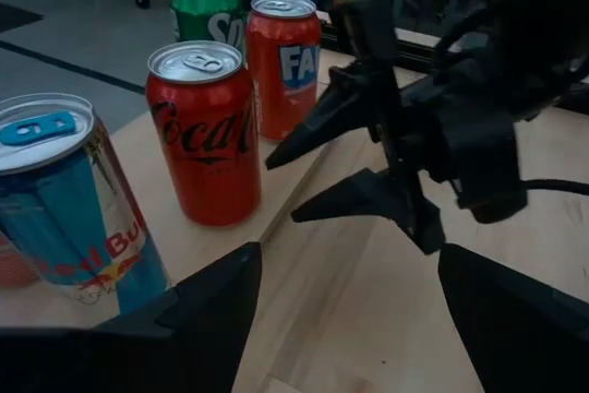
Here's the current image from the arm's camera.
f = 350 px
If the lens is focused on the green can @ 208,20, should I tell the photographer to turn the focus farther or nearer to sharpen the red cola can @ 200,80? -> nearer
Suppose I flip the picture like a mirror. Where does the red cola can @ 200,80 land relative to the blue Red Bull can @ 51,192: left or right? -> left
If a robot sorting these two by position mixed up its rule and ordered them right-to-left instead of left-to-right, which comes first, the red cola can @ 200,80 or the blue Red Bull can @ 51,192? -> the red cola can
